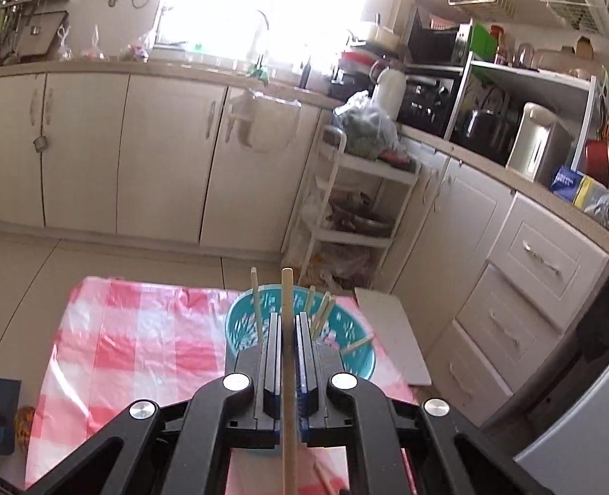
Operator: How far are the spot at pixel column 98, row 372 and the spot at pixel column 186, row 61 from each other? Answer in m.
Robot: Approximately 1.566 metres
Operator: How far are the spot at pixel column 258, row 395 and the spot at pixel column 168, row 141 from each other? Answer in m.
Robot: Approximately 1.129 metres
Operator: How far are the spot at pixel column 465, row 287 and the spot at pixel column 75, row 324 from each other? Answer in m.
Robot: Approximately 0.996 metres
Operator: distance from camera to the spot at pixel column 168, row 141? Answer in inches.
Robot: Approximately 39.2 inches
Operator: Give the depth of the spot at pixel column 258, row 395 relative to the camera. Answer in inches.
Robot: Approximately 3.0 inches
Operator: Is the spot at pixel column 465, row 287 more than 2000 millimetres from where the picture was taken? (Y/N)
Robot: N
